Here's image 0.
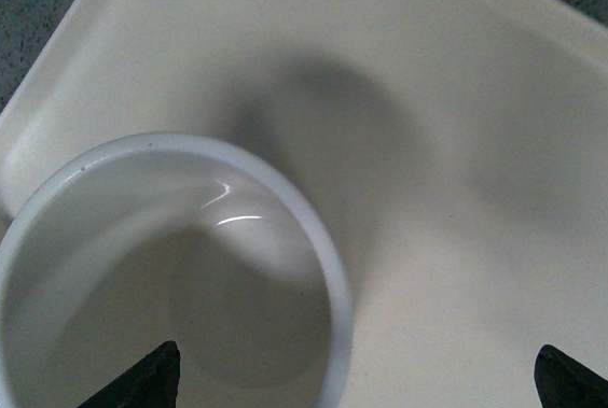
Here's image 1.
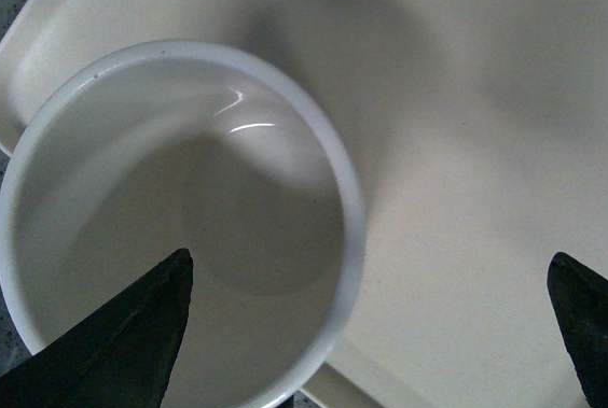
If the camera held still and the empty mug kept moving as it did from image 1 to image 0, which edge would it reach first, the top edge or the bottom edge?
The bottom edge
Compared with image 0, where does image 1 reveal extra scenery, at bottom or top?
Bottom
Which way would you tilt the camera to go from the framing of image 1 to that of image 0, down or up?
Up
